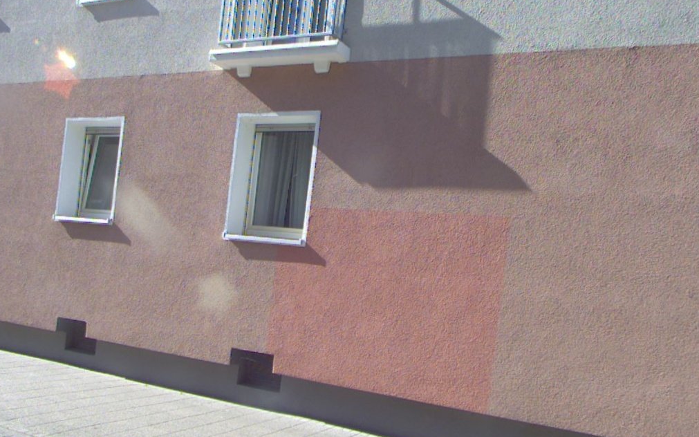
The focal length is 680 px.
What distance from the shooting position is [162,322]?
803 cm

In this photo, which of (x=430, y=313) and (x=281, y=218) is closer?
(x=430, y=313)

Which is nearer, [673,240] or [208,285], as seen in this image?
[673,240]

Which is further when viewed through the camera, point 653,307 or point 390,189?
point 390,189

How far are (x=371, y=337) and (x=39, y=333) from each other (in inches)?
202

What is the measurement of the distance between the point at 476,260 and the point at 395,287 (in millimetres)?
849

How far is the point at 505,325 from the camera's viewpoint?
21.0ft

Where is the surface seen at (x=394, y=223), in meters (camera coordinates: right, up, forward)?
(0.44, -0.06, 7.00)

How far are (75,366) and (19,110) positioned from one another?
3651 millimetres

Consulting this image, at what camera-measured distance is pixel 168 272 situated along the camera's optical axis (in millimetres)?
8096

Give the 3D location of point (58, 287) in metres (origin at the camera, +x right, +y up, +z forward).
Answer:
(-3.94, -0.88, 8.90)

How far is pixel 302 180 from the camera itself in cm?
831

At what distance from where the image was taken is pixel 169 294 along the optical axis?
8.08 meters

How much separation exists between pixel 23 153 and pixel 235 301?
4196 mm

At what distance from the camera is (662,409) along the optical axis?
18.9 feet

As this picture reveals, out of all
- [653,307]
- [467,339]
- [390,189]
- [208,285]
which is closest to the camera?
[653,307]

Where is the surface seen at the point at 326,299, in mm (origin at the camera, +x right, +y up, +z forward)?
(-250, -821, 7188)

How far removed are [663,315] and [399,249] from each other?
2.42 m

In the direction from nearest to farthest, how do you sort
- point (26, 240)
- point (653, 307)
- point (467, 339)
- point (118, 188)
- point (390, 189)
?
point (653, 307), point (467, 339), point (390, 189), point (118, 188), point (26, 240)

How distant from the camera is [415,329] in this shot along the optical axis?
22.2ft

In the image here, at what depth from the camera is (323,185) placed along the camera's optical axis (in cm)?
739

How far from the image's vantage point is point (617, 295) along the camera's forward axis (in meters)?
6.04

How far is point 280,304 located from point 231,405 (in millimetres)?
1296
